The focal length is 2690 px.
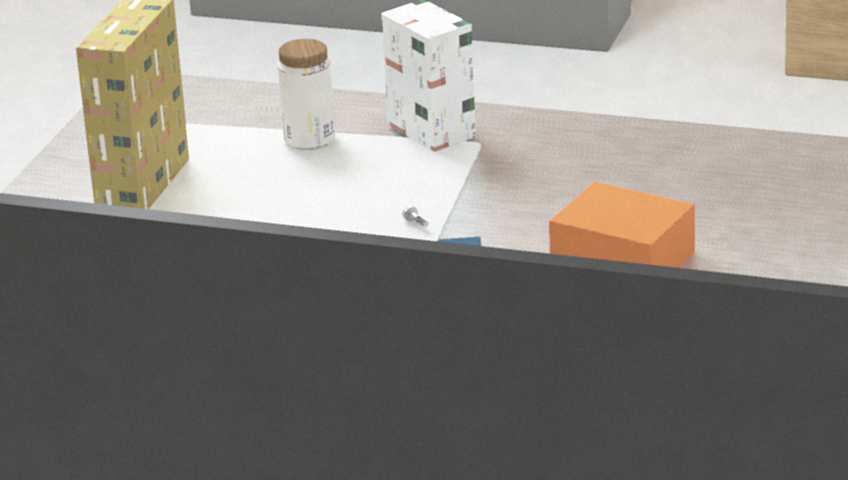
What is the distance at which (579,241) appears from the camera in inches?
118.16

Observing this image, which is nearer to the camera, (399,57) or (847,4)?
(399,57)

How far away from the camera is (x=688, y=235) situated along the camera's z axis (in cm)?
303.3

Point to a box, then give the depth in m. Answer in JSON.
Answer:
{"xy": [429, 75], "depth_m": 3.259}

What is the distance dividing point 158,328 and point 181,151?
2.282ft

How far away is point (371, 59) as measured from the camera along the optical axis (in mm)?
5134

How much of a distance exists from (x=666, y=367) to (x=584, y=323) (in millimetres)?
85

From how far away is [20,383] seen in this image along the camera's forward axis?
2.71 metres

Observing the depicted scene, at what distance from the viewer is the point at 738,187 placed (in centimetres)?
319.4

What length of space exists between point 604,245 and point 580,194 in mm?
99

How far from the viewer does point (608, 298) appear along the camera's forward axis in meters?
2.45

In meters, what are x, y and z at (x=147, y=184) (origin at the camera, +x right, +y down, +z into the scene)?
(-0.328, -0.066, 3.197)

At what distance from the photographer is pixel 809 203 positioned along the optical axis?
315.0cm

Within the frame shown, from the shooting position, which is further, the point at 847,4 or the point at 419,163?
the point at 847,4

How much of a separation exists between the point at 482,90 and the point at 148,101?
1870mm

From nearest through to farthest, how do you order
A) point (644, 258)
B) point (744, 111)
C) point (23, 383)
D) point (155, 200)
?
point (23, 383) < point (644, 258) < point (155, 200) < point (744, 111)

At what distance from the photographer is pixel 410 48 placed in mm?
3276

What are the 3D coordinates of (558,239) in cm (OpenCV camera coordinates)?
(15.1, -0.1, 301.6)
